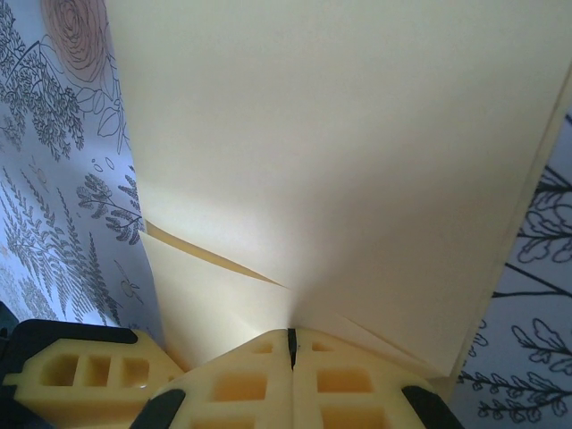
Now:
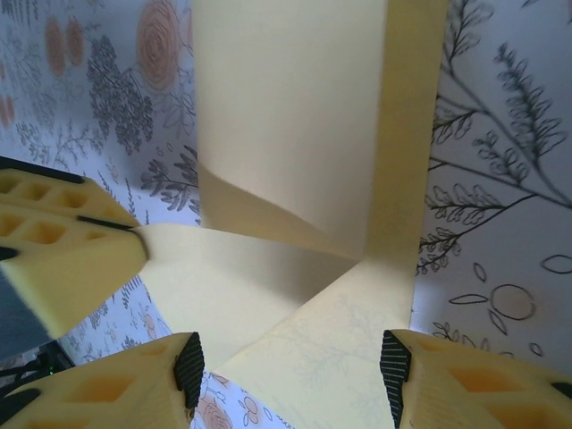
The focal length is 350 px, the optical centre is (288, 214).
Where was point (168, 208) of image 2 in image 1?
[117, 238]
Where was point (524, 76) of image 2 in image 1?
out of view
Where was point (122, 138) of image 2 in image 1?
[45, 136]
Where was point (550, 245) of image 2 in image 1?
out of view
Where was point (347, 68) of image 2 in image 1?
[393, 107]
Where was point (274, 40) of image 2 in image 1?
[262, 37]
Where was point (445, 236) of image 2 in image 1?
[540, 385]
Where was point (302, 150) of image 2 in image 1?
[309, 214]
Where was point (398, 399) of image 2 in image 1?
on the gripper
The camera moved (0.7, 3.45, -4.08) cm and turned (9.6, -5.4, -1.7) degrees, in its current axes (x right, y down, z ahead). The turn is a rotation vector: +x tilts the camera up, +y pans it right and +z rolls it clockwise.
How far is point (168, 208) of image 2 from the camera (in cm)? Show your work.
Match in image 1: (117, 238)
Lens distortion: small
Without the rotation = (117, 238) rotated by (-9.6, 5.4, 1.7) degrees = (151, 291)
Shift in y = 291 - 208 = 83 px
Pixels from centre = 291 - 214 = 77 px
Depth = (focal length × move down - pixels from centre × move ahead) / shift = (350 × 3.45 - 77 × (-4.08)) / 83 = (1207.5 - (-314.16)) / 83 = 1521.66 / 83 = 18.3 cm
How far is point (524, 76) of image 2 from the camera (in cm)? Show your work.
Match in image 1: out of view, so can't triangulate
Estimated depth ≈ 7.3 cm
